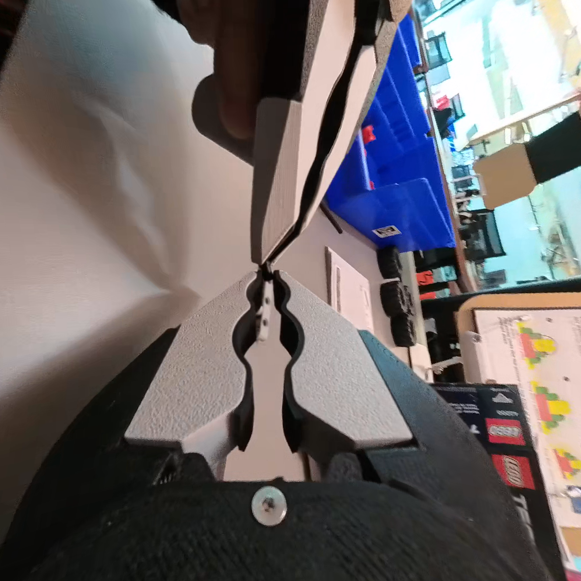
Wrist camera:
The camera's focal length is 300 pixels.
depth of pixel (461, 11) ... 477.5 cm
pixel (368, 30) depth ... 12.7 cm
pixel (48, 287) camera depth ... 10.4 cm
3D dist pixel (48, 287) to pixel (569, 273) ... 703.5 cm
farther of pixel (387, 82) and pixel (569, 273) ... pixel (569, 273)
